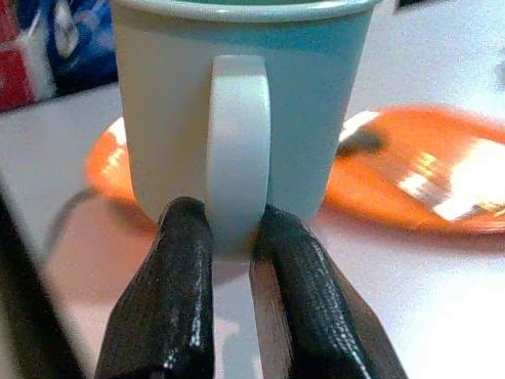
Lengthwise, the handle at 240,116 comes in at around 4.8 cm.
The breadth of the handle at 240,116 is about 1.3 cm.
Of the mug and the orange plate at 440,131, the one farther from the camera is the orange plate.
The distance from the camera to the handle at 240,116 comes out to 8.6 cm.
